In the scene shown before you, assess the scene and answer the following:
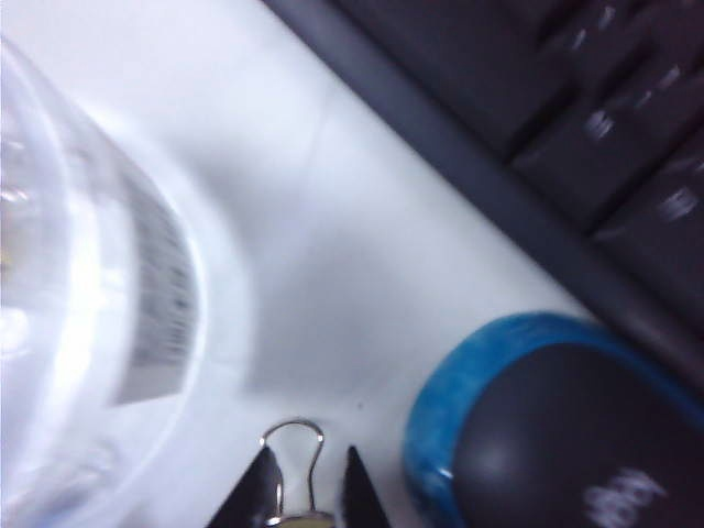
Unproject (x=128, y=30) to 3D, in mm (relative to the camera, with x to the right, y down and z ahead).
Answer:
(-59, -59, 128)

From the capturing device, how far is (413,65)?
0.111m

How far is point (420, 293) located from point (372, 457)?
0.130 feet

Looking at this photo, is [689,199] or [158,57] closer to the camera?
[689,199]

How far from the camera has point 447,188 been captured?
125mm

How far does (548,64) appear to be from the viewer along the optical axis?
0.107m

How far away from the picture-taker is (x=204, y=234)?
0.397ft

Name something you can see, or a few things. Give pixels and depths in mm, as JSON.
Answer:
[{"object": "clip", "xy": [295, 463], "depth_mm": 114}]

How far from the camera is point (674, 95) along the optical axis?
0.106 metres

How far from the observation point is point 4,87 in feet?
0.194

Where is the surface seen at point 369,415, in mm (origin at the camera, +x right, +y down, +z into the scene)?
(3, 36, 117)

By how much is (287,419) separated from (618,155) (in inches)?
3.64

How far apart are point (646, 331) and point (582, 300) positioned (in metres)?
0.014

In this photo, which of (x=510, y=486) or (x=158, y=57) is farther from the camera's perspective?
(x=158, y=57)

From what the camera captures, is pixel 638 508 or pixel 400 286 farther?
pixel 400 286

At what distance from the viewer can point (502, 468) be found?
8.4 cm

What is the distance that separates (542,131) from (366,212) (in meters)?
0.044

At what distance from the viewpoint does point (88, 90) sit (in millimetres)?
125
